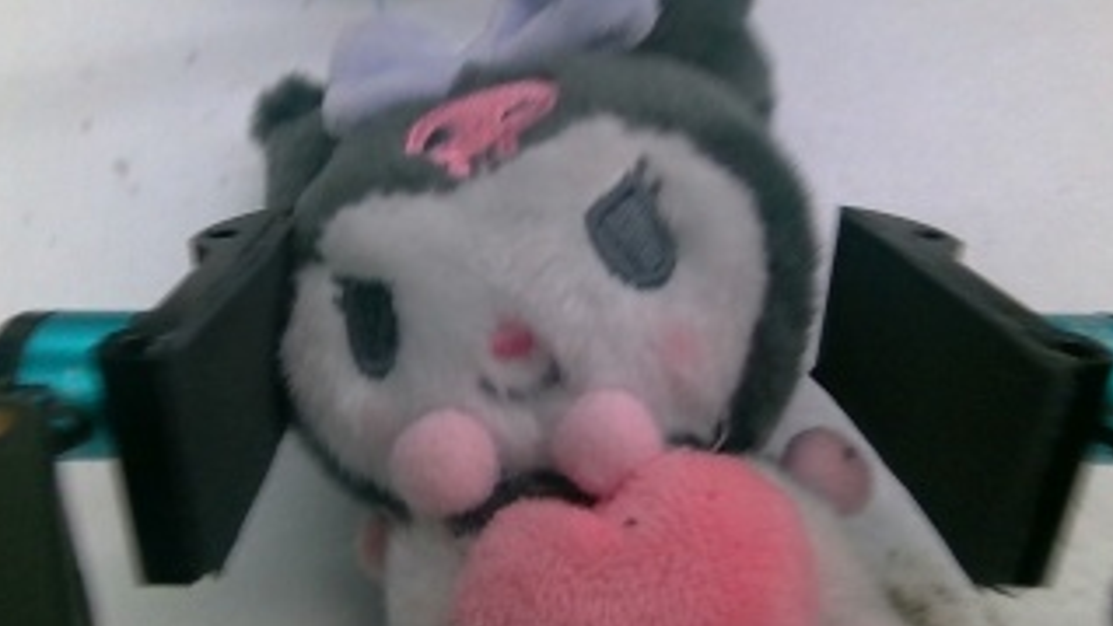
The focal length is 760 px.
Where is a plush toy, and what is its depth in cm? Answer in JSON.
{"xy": [537, 180], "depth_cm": 8.1}
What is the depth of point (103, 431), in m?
0.071
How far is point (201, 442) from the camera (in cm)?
7.1
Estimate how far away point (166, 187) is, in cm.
15.4
